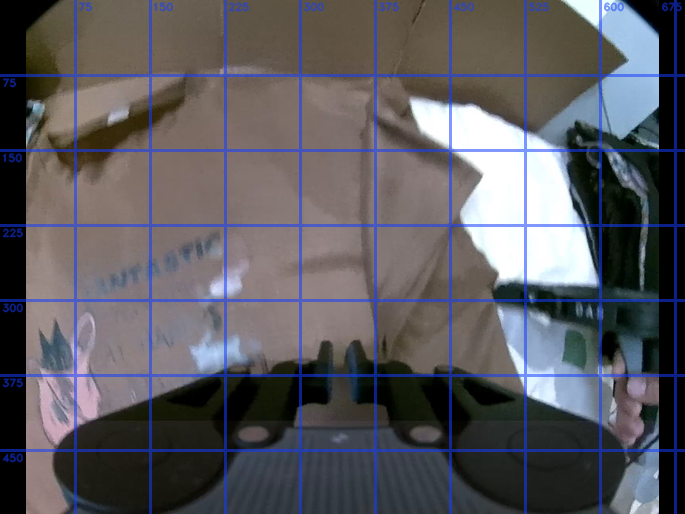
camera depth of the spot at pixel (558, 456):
3.8cm
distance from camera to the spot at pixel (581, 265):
23.3cm
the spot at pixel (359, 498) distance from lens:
3.7cm
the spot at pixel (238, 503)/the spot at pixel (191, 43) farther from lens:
the spot at pixel (191, 43)
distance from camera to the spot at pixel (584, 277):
22.9cm
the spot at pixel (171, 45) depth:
20.6cm
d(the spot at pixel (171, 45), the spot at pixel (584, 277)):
50.4cm
